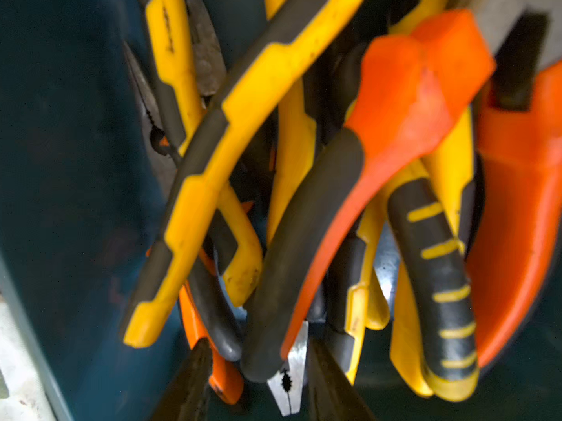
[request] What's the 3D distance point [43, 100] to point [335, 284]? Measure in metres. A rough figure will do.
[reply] around 0.11 metres
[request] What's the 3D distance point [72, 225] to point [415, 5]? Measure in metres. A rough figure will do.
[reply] around 0.12 metres
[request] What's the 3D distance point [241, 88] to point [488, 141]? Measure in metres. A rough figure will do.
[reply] around 0.06 metres
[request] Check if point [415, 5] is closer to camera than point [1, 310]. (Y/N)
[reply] Y
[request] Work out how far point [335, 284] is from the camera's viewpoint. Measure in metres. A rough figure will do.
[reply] around 0.10 metres
